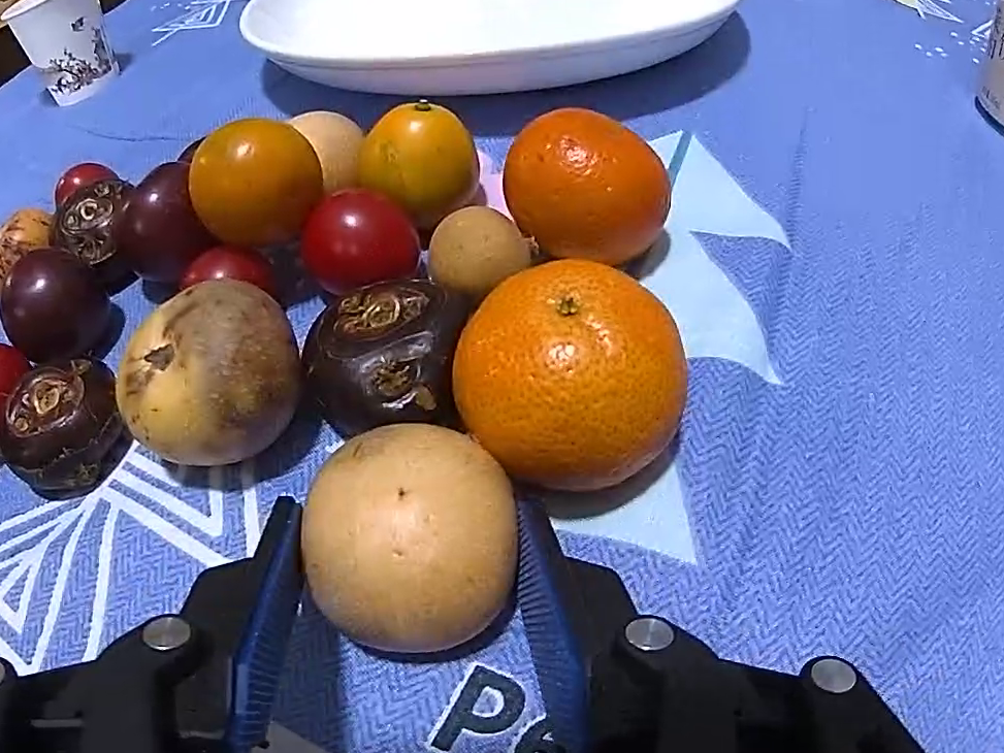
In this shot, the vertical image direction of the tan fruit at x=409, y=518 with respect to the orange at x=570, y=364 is down.
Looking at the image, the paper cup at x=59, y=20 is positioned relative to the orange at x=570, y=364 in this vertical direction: up.
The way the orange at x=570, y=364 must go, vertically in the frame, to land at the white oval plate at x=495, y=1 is up.
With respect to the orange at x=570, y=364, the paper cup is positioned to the left in the frame.
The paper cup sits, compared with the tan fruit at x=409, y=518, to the left in the photo.
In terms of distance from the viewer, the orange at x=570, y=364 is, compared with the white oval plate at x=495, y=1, closer.
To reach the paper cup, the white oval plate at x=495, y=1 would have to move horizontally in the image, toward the left.
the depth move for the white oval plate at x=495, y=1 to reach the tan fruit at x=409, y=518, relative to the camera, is closer
